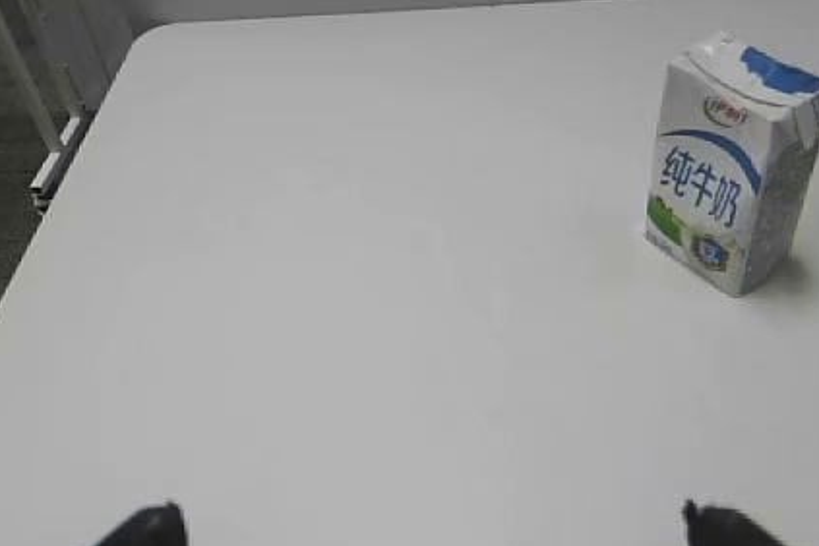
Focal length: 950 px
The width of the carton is 3 inches.
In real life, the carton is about 4 inches long.
